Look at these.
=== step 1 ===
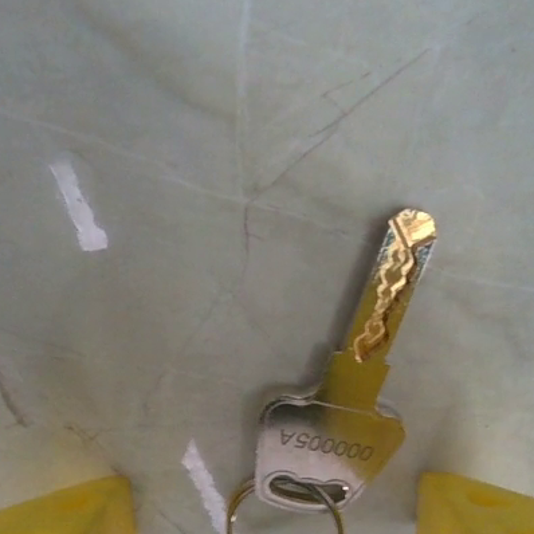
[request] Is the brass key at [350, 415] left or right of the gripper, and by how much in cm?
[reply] Maybe 1.1 cm to the right.
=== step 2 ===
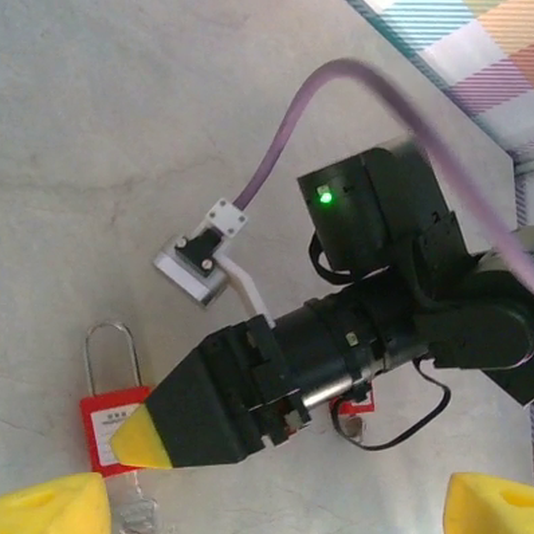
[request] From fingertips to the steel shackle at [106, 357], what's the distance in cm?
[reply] It's 25.3 cm.
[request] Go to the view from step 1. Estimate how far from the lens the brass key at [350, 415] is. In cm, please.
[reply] 8.2 cm from the camera.
